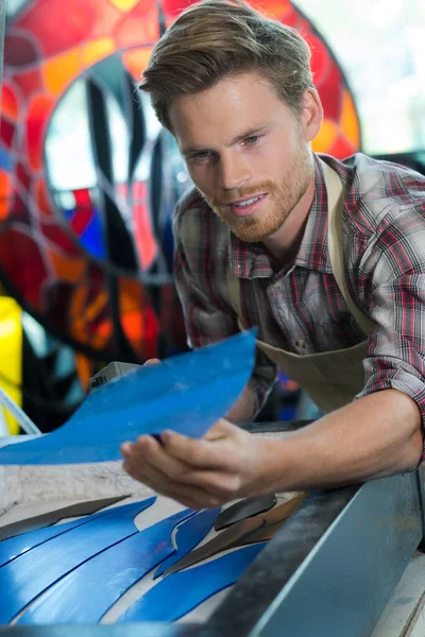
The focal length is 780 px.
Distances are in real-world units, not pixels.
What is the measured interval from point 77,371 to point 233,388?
2.30 metres

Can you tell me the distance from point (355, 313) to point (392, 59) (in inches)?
63.1

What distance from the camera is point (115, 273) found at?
106 inches

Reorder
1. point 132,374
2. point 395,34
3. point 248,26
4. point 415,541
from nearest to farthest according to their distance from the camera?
point 132,374 → point 415,541 → point 248,26 → point 395,34

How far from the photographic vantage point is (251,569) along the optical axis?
1.82 feet

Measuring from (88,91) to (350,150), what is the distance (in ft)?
2.99

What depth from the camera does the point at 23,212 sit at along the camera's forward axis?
272cm

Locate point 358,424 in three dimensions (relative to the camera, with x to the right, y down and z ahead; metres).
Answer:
(0.15, 0.11, 0.81)

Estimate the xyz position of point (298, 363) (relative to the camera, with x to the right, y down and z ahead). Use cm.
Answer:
(14, 7, 124)

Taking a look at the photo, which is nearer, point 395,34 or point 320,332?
point 320,332

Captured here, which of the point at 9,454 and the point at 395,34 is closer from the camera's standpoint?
the point at 9,454

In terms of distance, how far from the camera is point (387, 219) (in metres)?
0.98

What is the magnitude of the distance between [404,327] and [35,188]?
2.05 m

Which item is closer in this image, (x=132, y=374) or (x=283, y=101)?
(x=132, y=374)

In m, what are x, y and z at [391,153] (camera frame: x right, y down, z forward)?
(0.57, -0.52, 2.45)

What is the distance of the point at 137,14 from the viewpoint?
2639 mm

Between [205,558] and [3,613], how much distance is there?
0.20 metres

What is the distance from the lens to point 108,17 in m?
2.65

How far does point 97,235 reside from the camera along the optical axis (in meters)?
2.68

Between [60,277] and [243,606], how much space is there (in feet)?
7.60

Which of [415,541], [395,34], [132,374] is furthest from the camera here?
[395,34]

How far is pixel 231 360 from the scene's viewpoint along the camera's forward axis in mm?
534

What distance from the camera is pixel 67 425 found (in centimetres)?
57
